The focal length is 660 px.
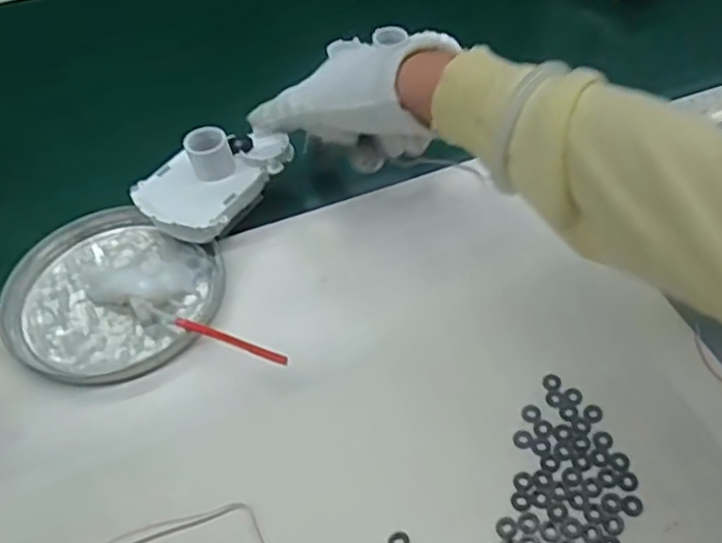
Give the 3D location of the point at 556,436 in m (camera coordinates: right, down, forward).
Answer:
(0.107, 0.090, 0.345)

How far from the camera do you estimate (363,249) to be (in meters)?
0.45

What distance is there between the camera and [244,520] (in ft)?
1.11

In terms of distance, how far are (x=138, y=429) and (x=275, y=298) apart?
10.8 cm

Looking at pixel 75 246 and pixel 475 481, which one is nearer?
pixel 475 481

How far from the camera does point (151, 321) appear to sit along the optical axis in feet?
1.38

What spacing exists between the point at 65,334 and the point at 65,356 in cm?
1.7

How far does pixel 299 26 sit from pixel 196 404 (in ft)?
2.35

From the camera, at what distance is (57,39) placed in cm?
87.0

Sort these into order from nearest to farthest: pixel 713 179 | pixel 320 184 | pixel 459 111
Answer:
pixel 713 179
pixel 459 111
pixel 320 184

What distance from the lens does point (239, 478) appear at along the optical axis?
352 millimetres

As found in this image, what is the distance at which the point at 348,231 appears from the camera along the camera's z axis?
18.10 inches

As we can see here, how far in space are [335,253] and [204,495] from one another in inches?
6.83

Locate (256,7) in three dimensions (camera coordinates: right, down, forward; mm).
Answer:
(-137, -358, 938)

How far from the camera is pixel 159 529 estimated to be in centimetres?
34.1

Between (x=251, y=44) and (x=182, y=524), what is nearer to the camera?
(x=182, y=524)

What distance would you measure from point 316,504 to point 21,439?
170 millimetres

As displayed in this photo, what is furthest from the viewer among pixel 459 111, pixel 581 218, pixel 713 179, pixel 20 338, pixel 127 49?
pixel 127 49

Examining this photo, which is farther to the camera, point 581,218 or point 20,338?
point 20,338

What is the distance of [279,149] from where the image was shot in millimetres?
477

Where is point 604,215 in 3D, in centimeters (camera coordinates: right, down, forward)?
(11.1, -2.6, 29.0)

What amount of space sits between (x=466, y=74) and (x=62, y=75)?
0.71 metres

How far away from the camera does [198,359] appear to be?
401 mm
